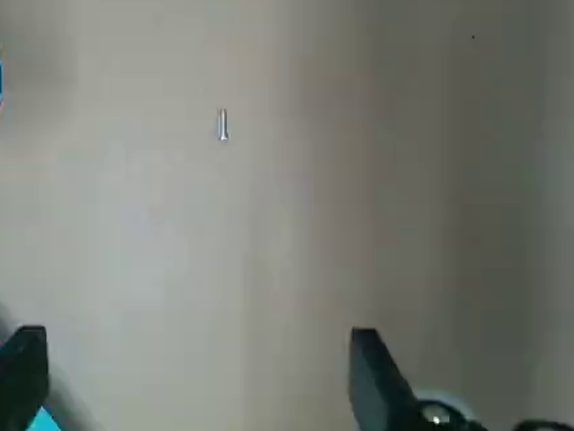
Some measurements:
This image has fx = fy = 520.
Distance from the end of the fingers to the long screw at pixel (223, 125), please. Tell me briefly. Straight-line range from the fingertips to the long screw at pixel (223, 125): 0.440 metres.
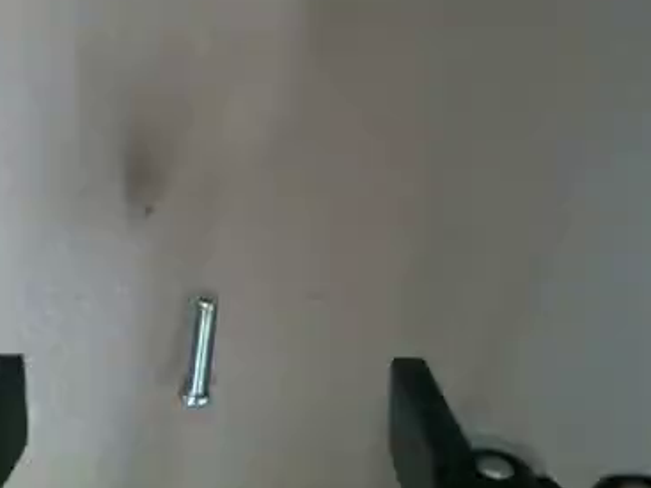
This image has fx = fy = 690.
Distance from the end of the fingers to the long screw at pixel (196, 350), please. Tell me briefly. Straight-line range from the fingertips to the long screw at pixel (196, 350): 0.059 metres.
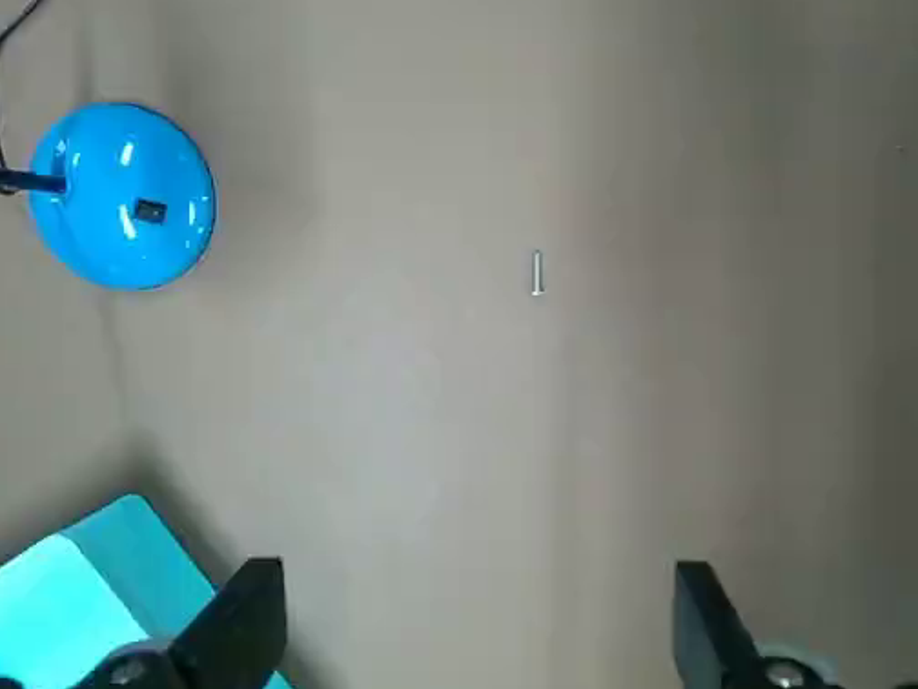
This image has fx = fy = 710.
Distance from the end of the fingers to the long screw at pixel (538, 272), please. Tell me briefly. Straight-line range from the fingertips to the long screw at pixel (538, 272): 0.415 metres.
